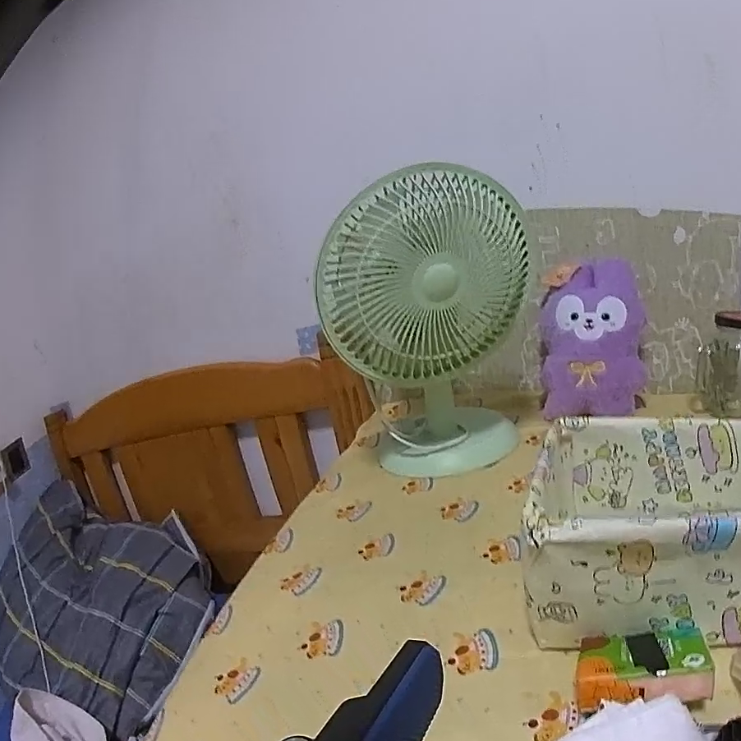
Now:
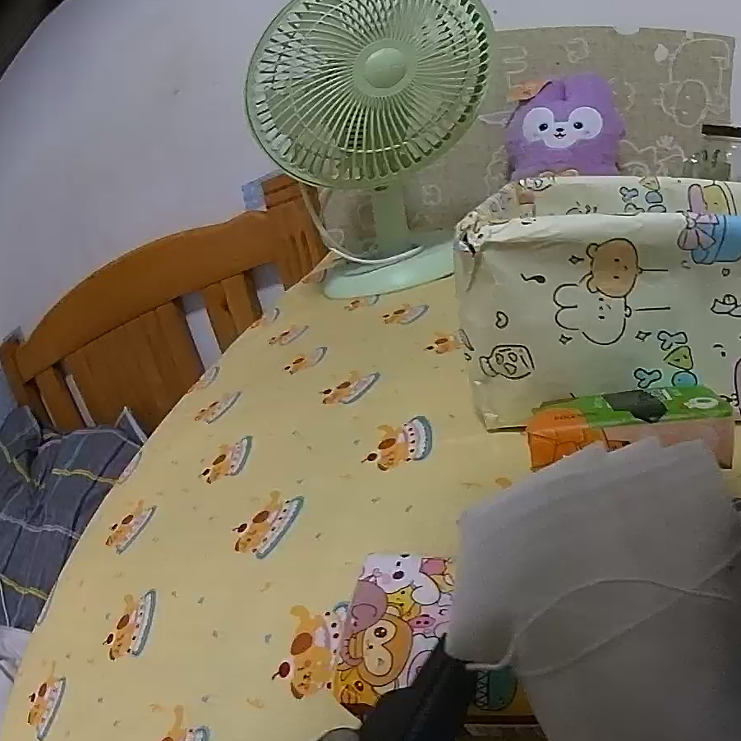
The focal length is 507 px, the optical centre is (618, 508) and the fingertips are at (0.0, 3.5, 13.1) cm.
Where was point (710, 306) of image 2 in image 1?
[705, 577]
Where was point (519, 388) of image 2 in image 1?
[566, 628]
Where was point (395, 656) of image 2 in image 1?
out of view
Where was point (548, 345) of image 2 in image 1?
[588, 604]
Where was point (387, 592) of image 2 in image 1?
out of view
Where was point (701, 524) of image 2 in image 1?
out of view
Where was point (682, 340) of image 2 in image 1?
[684, 600]
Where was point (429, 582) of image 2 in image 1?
out of view
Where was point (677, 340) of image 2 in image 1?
[680, 600]
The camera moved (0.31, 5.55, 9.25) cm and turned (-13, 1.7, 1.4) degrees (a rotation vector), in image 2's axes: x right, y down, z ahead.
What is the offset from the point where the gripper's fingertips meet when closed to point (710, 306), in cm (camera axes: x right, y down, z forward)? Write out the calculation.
Match in image 1: (705, 577)
Lens distortion: too large to triangulate
Depth by eye ≈ 19.1 cm
Right of the camera ≈ 3.7 cm
Down from the camera ≈ -8.2 cm
From the fingertips = (right, down, depth) - fingertips = (3.7, -8.2, 19.1) - (0.0, 3.5, 13.1) = (3.7, -11.7, 6.0) cm
Between the fingers? no
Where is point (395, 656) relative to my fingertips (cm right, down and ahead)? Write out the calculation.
Match in image 1: out of view, so can't triangulate
Depth by eye ≈ 12.1 cm
Right of the camera ≈ -5.9 cm
Down from the camera ≈ 3.9 cm
From the fingertips = (right, down, depth) - fingertips = (-5.9, 3.9, 12.1) - (0.0, 3.5, 13.1) = (-5.9, 0.4, -1.0) cm
Between the fingers? no
